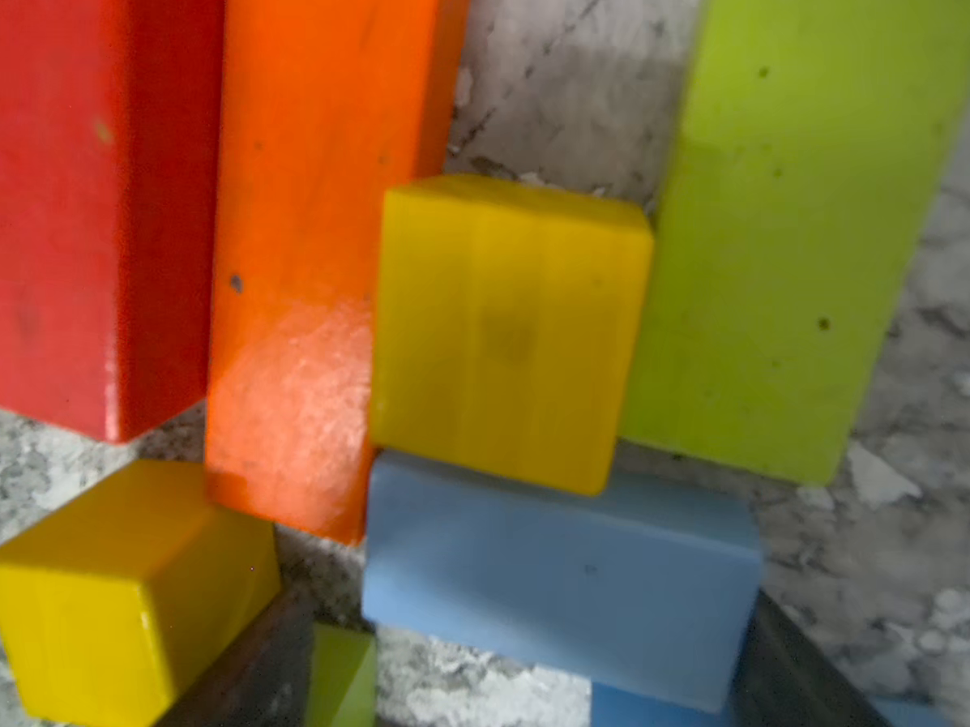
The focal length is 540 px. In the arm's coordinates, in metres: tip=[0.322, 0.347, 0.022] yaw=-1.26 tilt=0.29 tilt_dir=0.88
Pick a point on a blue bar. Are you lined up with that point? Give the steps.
Blue bar: pixel (560, 581)
Spot straight below the gripper: (523, 621)
Error right in the image: about 0.007 m
Error up in the image: about 0.013 m
Image right, in the arm's axes = (cos(yaw), sin(yaw)) = (cos(-1.26), sin(-1.26)) = (0.306, -0.952)
Image up, in the arm's axes = (-sin(yaw), cos(yaw)) = (0.952, 0.306)
Move = error right * image right + error up * image up = 0.007 * (0.306, -0.952) + 0.013 * (0.952, 0.306) = (0.015, -0.003) m
Goal = tip + move = (0.322, 0.347) + (0.015, -0.003) = (0.337, 0.344) m
Distance to move = sqrt(0.015^2 + (-0.003)^2) = 0.015 m
Lined up (within 0.02 m)? 0.015 < 0.02, so yes
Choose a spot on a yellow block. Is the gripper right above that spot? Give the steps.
Yellow block: pixel (510, 327)
Spot straight below the gripper: (523, 621)
Error right in the image: about 0.002 m
Error up in the image: about 0.056 m
Image right, in the arm's axes = (cos(yaw), sin(yaw)) = (cos(-1.26), sin(-1.26)) = (0.306, -0.952)
Image up, in the arm's axes = (-sin(yaw), cos(yaw)) = (0.952, 0.306)
Move = error right * image right + error up * image up = 0.002 * (0.306, -0.952) + 0.056 * (0.952, 0.306) = (0.054, 0.015) m
Goal = tip + move = (0.322, 0.347) + (0.054, 0.015) = (0.376, 0.362) m
Distance to move = sqrt(0.054^2 + 0.015^2) = 0.056 m
Lined up (within 0.02 m)? 0.056 >= 0.02, so no
